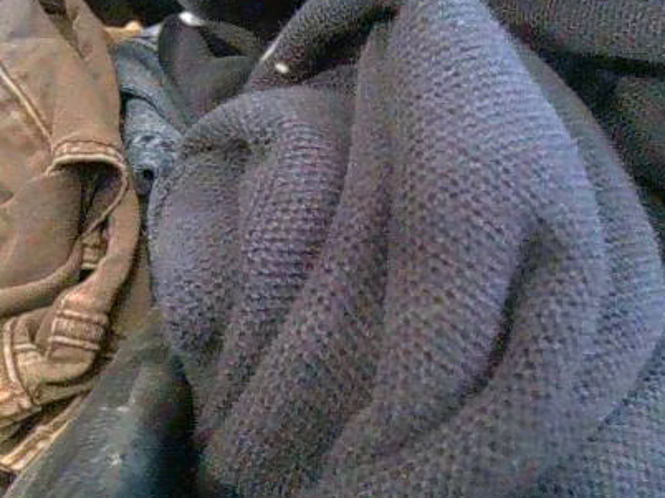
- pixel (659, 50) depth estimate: 0.073 metres
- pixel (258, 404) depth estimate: 0.062 metres
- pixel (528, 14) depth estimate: 0.083 metres
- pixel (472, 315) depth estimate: 0.055 metres
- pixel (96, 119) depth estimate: 0.225 metres
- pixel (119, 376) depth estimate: 0.073 metres
